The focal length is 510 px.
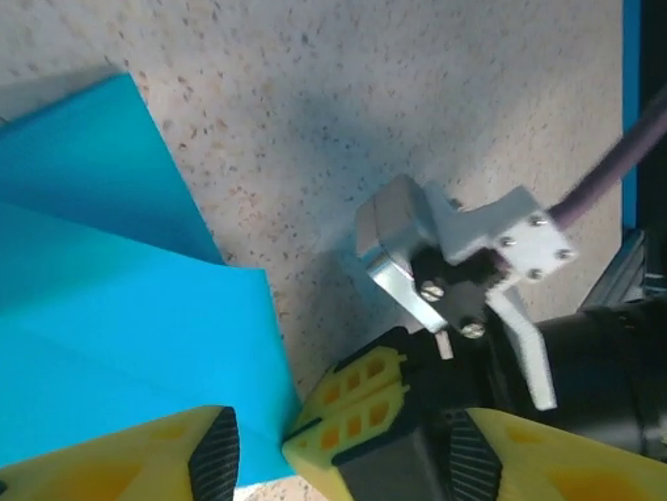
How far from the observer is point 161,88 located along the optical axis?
6.17 inches

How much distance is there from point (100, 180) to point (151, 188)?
0.016 meters

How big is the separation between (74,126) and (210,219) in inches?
2.06

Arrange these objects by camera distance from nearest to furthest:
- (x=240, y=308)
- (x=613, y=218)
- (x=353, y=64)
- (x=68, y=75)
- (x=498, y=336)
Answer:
(x=68, y=75)
(x=240, y=308)
(x=498, y=336)
(x=353, y=64)
(x=613, y=218)

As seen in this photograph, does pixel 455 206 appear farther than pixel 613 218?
No

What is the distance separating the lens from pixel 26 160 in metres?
0.132

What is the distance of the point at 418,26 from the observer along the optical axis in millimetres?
243

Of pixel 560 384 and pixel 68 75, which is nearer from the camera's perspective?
pixel 68 75

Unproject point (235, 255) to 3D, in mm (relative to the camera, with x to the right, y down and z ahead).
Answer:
(-36, 2, 186)

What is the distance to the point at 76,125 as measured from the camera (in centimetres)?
13.9

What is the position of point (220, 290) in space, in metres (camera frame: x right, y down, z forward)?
(-0.034, 0.012, 0.154)

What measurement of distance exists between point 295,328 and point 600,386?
11.5 cm

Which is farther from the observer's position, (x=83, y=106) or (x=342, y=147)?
(x=342, y=147)

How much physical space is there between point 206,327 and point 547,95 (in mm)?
307

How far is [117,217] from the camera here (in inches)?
5.95

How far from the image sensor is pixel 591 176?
13.3 centimetres

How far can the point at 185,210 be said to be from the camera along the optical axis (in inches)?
6.59

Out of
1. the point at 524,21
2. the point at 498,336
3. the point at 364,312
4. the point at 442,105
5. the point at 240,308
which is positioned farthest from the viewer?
the point at 524,21

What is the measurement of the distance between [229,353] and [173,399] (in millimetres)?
24

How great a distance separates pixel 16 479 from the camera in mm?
64

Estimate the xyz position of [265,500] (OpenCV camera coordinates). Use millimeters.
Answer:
(-29, 105, 215)

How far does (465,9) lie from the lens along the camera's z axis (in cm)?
27.0

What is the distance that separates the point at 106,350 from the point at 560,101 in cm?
35.7
